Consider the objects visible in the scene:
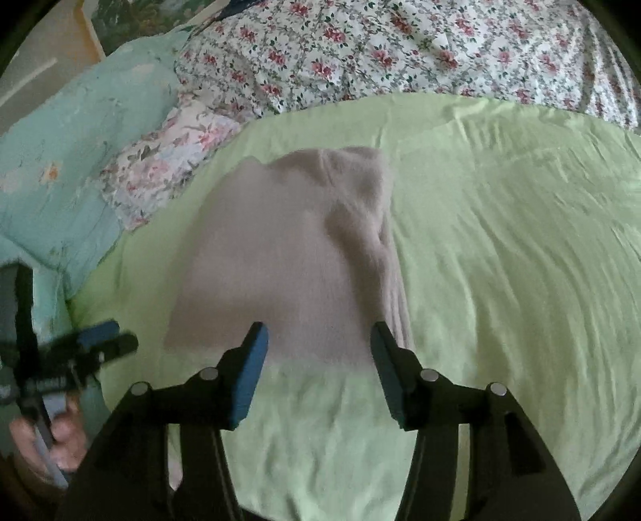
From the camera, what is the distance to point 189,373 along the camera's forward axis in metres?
0.233

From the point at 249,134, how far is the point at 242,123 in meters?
0.115

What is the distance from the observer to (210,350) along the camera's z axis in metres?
0.189

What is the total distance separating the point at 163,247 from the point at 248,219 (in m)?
0.280

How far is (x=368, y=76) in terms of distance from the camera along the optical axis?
45.9 centimetres

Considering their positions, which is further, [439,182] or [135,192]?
[135,192]

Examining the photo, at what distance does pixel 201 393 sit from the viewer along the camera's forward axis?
0.066 meters

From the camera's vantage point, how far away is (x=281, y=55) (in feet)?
1.452

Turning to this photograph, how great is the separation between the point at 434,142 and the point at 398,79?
0.250 metres

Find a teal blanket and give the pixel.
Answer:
[67,160]

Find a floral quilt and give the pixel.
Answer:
[400,52]

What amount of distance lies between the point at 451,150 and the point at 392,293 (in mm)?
297

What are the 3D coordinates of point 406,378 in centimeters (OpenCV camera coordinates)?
(3.1, 4.1, 7.6)

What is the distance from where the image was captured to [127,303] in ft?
1.148

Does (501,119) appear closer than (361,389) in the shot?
No

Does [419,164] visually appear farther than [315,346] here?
Yes

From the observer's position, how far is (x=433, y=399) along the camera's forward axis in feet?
0.208

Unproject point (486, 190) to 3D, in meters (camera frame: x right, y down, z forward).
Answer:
(0.228, -0.096, 0.264)

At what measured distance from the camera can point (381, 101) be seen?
0.463m
